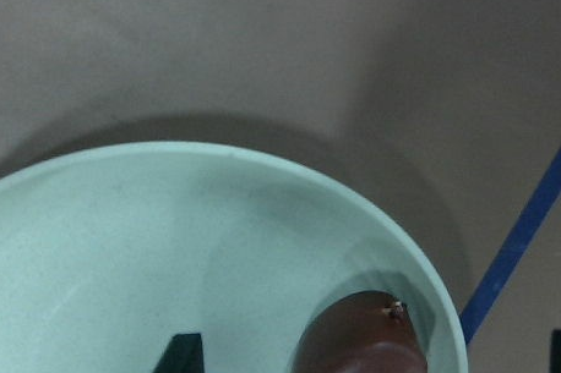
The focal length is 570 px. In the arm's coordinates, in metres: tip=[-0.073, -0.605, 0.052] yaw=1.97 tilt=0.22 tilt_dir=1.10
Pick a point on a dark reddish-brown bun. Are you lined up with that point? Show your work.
Dark reddish-brown bun: pixel (359, 372)
Where the gripper would land: (345, 267)
Gap right in the picture ≈ -0.001 m
Gap up in the picture ≈ -0.019 m
Picture right, in the arm's axes = (cos(yaw), sin(yaw)) = (cos(1.97), sin(1.97)) = (-0.389, 0.921)
Picture up, in the arm's axes = (-sin(yaw), cos(yaw)) = (-0.921, -0.389)
Move = gap right × picture right + gap up × picture up = -0.001 × (-0.389, 0.921) + (-0.019) × (-0.921, -0.389) = (0.018, 0.006) m
Goal = tip + move = (-0.073, -0.605) + (0.018, 0.006) = (-0.055, -0.599) m
Length of the move = √(0.018² + 0.006²) = 0.019 m
Lined up (within 0.02 m)? 0.019 < 0.02, so yes
